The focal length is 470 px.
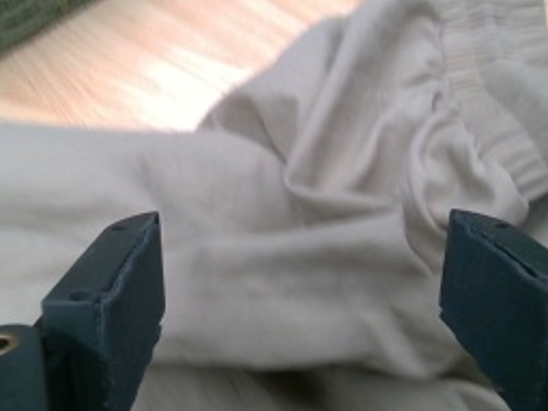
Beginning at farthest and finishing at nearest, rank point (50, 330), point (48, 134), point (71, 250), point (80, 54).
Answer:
point (80, 54) > point (48, 134) > point (71, 250) > point (50, 330)

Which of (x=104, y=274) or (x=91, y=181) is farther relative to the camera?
(x=91, y=181)

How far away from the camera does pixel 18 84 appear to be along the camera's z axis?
0.271 m

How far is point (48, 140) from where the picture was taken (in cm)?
23.6

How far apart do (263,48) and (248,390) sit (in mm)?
196

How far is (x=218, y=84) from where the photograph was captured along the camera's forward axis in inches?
10.62

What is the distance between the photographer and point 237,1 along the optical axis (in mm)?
310

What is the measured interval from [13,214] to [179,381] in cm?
11.1

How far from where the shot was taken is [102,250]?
0.272ft

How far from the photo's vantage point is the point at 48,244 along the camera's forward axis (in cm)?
21.3

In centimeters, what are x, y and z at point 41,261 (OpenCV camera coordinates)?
(-10.6, 2.5, 20.9)

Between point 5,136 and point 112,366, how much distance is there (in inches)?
8.42

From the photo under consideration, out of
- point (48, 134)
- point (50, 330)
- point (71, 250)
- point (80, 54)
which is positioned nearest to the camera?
point (50, 330)

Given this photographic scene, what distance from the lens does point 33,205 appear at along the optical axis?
217mm

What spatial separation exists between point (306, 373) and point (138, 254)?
0.424ft

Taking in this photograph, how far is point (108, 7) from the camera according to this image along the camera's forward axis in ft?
1.007

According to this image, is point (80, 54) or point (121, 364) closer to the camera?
point (121, 364)

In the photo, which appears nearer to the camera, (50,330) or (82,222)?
(50,330)

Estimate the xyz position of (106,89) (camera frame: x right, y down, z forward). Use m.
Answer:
(-0.097, -0.067, 0.268)

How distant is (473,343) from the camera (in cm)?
8.9

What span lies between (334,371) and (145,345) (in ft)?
0.404

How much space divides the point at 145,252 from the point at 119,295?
0.053ft

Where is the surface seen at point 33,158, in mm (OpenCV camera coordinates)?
(-119, -23, 228)
